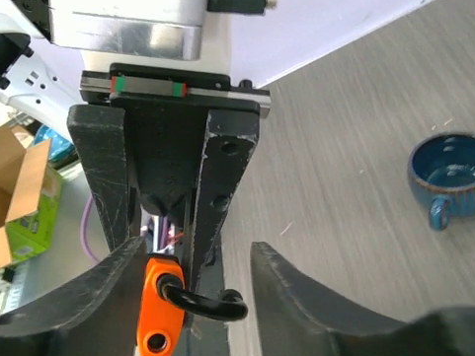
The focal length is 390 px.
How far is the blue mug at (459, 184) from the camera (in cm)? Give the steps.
Actual size ~ 9.0 cm
Edge pixels: (436, 135), (474, 214)
Apparent size = sqrt((474 - 436)**2 + (214 - 135)**2) = 88 px
Depth = focal length * actual size / apparent size = 390 * 9.0 / 88 = 39.9 cm
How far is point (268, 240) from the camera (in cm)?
53.5
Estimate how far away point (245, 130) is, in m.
0.15
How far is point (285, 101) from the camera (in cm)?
66.5
